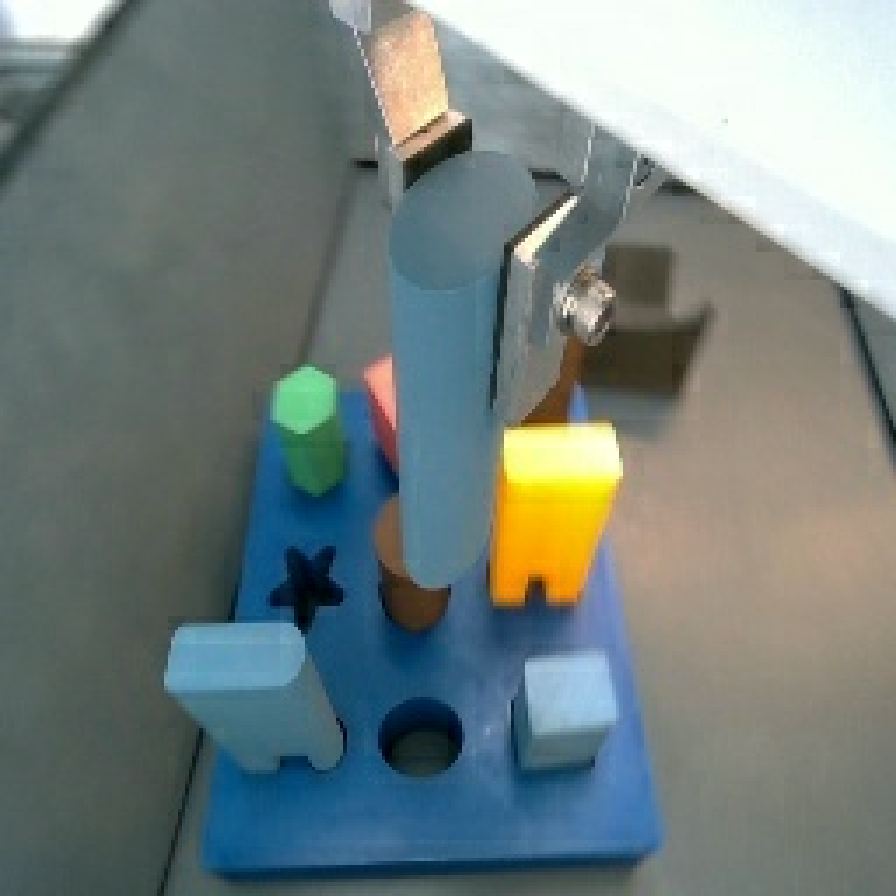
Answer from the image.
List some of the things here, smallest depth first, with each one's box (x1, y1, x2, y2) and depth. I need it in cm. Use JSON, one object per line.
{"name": "light blue rounded block", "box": [388, 150, 536, 588], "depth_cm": 12.8}
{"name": "light blue rounded block", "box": [164, 623, 343, 774], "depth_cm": 20.6}
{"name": "light blue cube", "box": [511, 651, 620, 770], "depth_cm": 24.9}
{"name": "yellow block", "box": [490, 424, 623, 606], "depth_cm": 24.9}
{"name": "blue shape sorting board", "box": [203, 392, 662, 875], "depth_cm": 27.6}
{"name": "brown cylinder", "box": [374, 497, 452, 630], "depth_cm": 30.1}
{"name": "green hexagonal block", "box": [270, 368, 346, 497], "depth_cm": 32.7}
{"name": "red block", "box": [364, 357, 399, 476], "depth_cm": 33.9}

